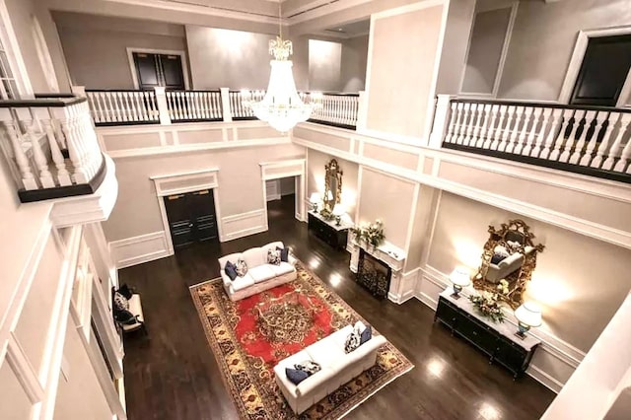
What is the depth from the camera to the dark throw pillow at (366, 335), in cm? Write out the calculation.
Opposite edges: (366, 325), (365, 342)
Real size across the line of sight: about 29.3 cm
Size in the image = sqrt((366 - 365)^2 + (342 - 325)^2) = 17 px
Focal length: about 290 px
Distance from the camera = focal length * real size / size in the image = 290 * 29.3 / 17 = 499.8 cm
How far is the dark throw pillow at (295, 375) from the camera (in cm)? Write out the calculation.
Opposite edges: (285, 371), (309, 376)
Real size across the line of sight: about 35.1 cm
Size in the image = sqrt((309 - 285)^2 + (376 - 371)^2) = 25 px
Distance from the camera = focal length * real size / size in the image = 290 * 35.1 / 25 = 407.2 cm
